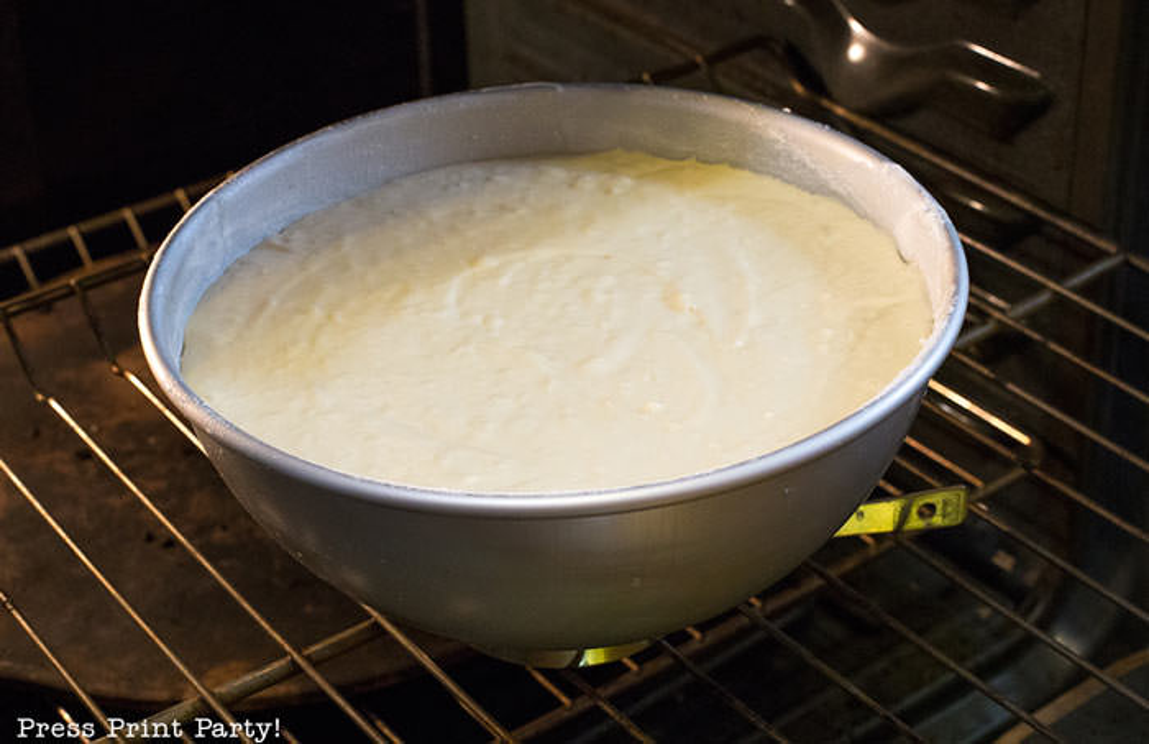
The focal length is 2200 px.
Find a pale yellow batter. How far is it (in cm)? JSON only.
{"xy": [557, 322], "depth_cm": 65.0}
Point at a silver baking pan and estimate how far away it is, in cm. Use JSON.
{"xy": [553, 537], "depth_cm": 54.9}
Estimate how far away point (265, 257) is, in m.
0.692
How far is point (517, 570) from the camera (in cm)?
55.8
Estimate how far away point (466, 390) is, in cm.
61.9
